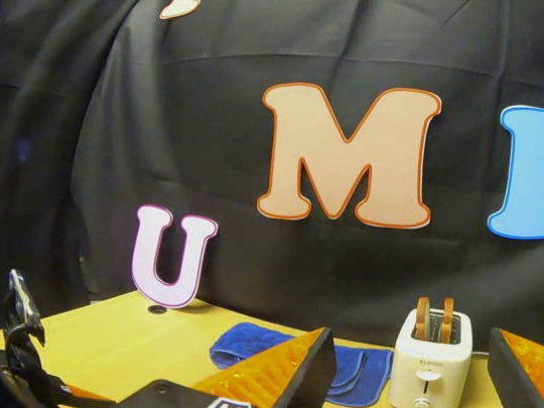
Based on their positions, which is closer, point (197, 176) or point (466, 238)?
point (466, 238)

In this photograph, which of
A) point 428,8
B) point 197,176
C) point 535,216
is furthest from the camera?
point 197,176

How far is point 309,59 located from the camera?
68.0 centimetres

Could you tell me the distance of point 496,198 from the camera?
0.514 m

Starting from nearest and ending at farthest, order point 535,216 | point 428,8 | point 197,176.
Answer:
point 535,216
point 428,8
point 197,176

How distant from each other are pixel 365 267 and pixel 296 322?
262 millimetres

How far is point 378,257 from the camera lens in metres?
0.643

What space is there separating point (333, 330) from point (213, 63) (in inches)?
32.50

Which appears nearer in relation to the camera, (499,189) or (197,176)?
(499,189)

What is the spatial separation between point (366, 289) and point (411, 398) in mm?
309

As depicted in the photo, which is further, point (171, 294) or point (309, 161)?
point (171, 294)

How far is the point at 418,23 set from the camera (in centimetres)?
57.0

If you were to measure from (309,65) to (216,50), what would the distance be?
1.018 ft

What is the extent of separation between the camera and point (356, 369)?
1.814ft

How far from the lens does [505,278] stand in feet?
1.678

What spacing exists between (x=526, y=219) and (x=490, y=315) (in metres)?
0.253

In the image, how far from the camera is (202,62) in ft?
2.723

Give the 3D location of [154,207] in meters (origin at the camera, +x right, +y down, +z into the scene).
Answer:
(-0.372, 0.013, 0.951)

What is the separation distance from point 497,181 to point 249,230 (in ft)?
1.883

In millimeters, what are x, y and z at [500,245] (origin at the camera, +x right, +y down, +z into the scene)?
(438, 101, 516)

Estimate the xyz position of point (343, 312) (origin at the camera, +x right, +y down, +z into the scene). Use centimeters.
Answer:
(14.7, 28.8, 71.1)

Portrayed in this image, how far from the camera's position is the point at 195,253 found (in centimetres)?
87.0

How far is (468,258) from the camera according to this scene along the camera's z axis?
551 millimetres
